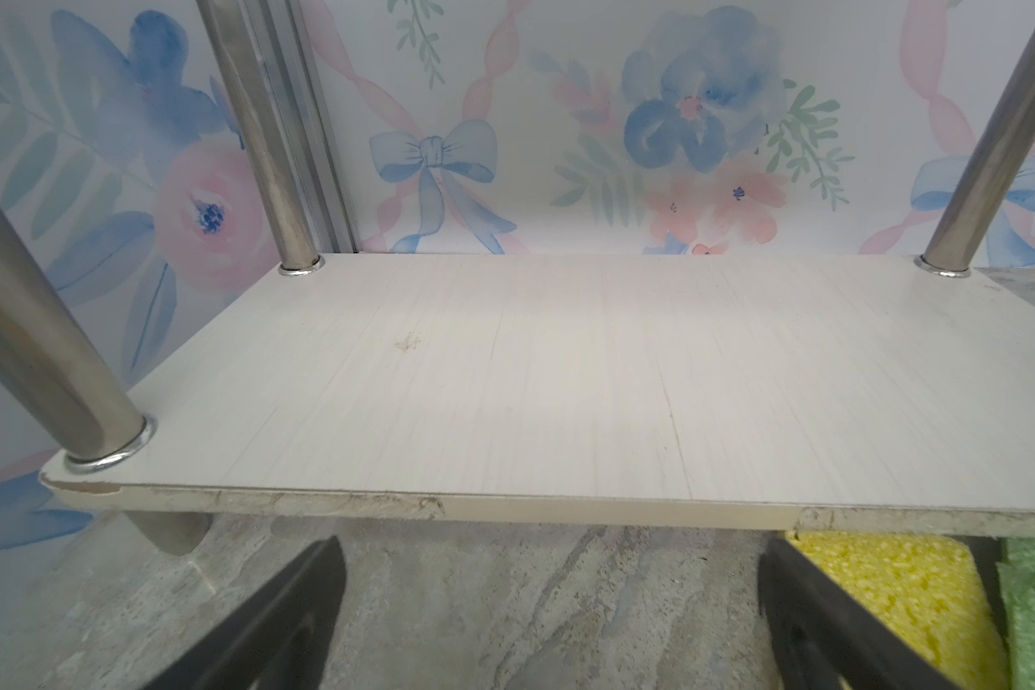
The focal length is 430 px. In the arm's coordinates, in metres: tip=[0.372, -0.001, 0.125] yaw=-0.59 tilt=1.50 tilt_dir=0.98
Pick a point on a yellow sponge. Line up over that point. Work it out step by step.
Yellow sponge: pixel (891, 586)
Spot straight below the gripper: (552, 675)
Error right in the picture ≈ 0.141 m
Error up in the picture ≈ 0.044 m
Picture right, in the arm's axes = (cos(yaw), sin(yaw)) = (cos(-0.59), sin(-0.59)) = (0.831, -0.556)
Picture up, in the arm's axes = (-sin(yaw), cos(yaw)) = (0.556, 0.831)
Move = error right × picture right + error up × picture up = 0.141 × (0.831, -0.556) + 0.044 × (0.556, 0.831) = (0.142, -0.042) m
Target = tip + move = (0.372, -0.001) + (0.142, -0.042) = (0.514, -0.043) m
Length of the move = √(0.142² + (-0.042)²) = 0.148 m
Lined up already (within 0.02 m)? 0.148 ≥ 0.02, so no
